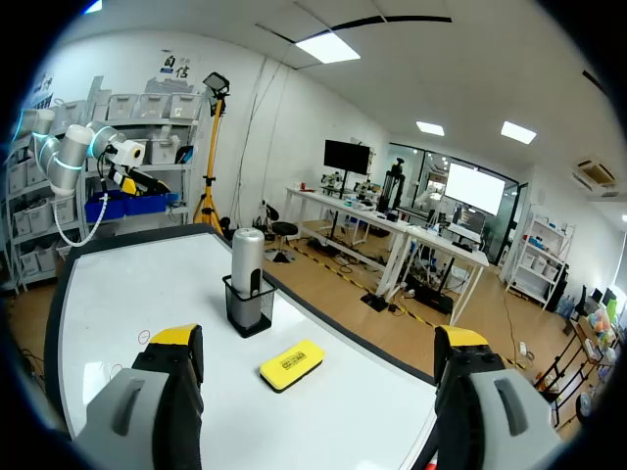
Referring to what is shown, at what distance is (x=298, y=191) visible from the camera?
246.5cm

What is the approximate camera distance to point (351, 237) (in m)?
3.545

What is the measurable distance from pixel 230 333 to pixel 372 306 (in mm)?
1665

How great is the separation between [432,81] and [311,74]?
1907 mm

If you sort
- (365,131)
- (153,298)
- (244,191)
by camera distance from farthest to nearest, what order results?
(365,131)
(244,191)
(153,298)

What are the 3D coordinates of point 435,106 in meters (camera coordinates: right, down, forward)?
(2.001, -2.289, 2.570)

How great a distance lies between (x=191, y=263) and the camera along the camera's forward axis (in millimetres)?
516

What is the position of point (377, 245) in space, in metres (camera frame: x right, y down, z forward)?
(1.041, 0.097, 3.547)

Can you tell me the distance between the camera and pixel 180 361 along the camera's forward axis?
5.1cm

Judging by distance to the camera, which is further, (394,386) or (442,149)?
(442,149)

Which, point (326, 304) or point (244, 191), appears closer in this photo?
point (326, 304)

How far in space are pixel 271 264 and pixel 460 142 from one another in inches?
197.12

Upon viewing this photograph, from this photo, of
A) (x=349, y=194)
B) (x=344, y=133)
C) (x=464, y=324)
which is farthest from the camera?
(x=344, y=133)

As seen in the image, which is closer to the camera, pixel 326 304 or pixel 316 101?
pixel 326 304

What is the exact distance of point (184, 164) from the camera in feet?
4.972

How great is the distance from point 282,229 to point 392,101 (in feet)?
10.272

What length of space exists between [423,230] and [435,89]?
220.3cm

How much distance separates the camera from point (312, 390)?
0.262m

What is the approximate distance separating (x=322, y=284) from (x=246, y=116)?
227.7 cm

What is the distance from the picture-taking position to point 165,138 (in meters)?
1.245

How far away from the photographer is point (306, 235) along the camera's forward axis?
3.269 meters

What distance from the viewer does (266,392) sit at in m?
0.243

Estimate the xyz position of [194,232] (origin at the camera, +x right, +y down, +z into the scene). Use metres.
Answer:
(-0.493, -0.029, 0.715)
